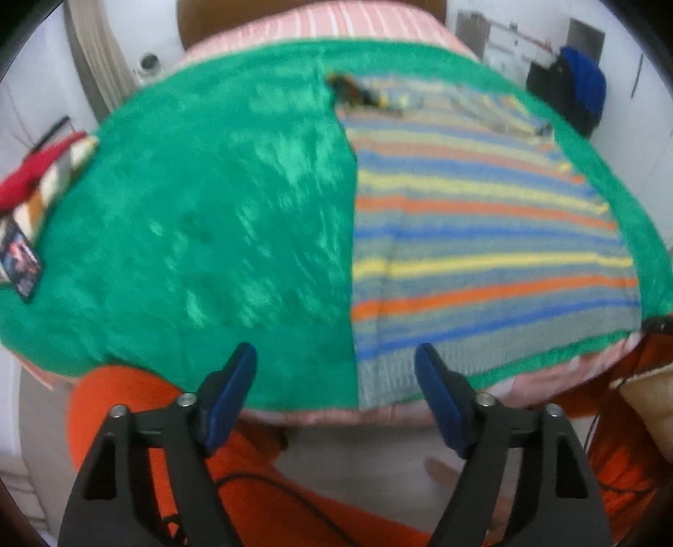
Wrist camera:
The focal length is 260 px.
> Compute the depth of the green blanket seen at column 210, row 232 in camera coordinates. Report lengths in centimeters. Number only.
20.1
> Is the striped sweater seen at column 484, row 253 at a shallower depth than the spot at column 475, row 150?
yes
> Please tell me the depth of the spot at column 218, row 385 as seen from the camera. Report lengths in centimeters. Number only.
7.9
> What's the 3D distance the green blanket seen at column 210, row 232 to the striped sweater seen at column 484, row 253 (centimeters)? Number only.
22.6
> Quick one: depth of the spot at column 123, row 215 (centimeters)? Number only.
22.8
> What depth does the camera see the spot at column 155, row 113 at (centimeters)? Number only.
39.7
